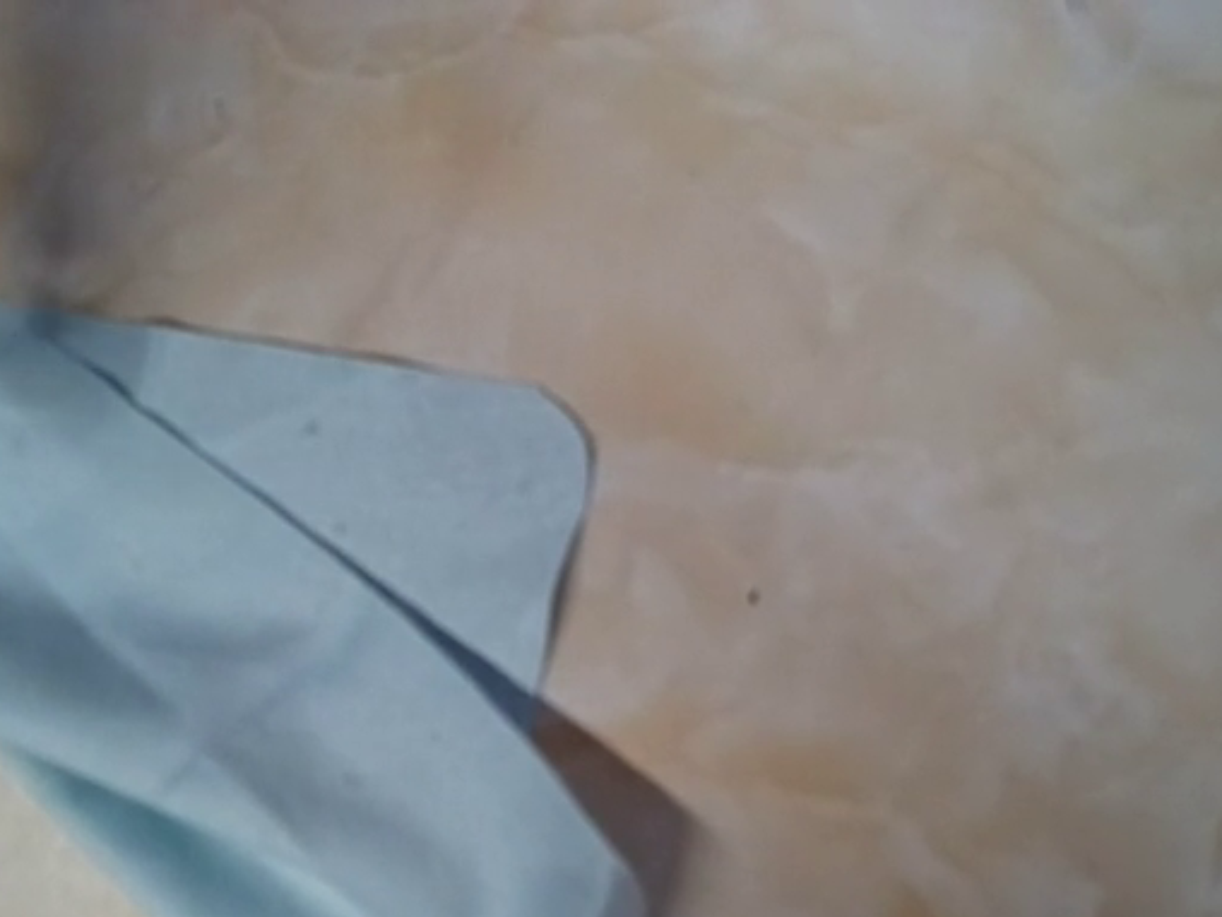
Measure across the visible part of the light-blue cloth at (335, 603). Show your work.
True size ~ 7.9 cm
Edges: (109, 865), (520, 390)
Size in pixels = sqrt((520 - 109)**2 + (865 - 390)**2) = 628 px
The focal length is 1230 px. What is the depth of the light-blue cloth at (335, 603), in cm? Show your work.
Depth = focal length * true size / size in pixels = 1230 * 7.9 / 628 = 15.5 cm
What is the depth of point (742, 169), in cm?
14.1
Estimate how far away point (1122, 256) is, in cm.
13.0
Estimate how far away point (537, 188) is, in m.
0.147
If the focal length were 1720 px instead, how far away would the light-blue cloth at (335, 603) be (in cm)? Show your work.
Depth = focal length * true size / size in pixels = 1720 * 7.9 / 628 = 21.6 cm
